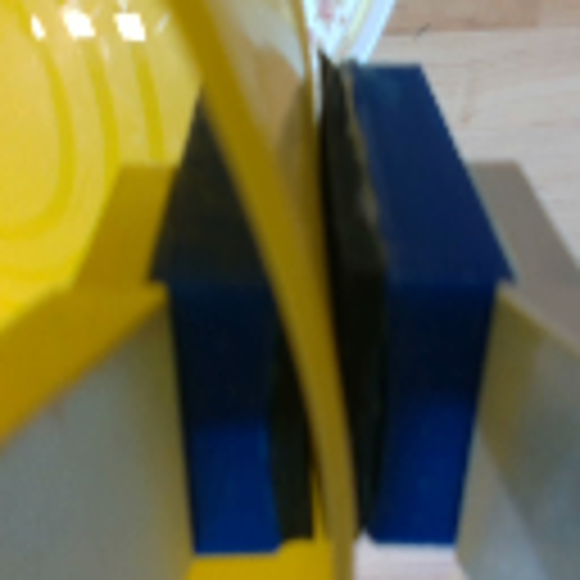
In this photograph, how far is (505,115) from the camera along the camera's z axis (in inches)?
11.02

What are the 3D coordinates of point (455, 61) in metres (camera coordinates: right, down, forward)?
(0.078, -0.081, 0.268)

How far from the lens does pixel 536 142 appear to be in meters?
0.286

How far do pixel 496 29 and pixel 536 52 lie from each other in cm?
2.2

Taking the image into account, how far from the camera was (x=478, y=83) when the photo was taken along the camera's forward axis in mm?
273

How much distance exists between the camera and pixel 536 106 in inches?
10.93

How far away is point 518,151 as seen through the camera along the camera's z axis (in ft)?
0.945

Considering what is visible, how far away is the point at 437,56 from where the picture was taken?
267 mm

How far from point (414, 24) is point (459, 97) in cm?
3.6

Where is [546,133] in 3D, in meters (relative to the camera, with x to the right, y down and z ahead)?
(0.128, -0.058, 0.284)

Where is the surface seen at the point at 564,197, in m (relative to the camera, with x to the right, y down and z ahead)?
(0.144, -0.036, 0.299)

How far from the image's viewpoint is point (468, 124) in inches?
11.09

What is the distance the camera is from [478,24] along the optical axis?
26.1 cm

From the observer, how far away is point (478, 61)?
0.268 meters
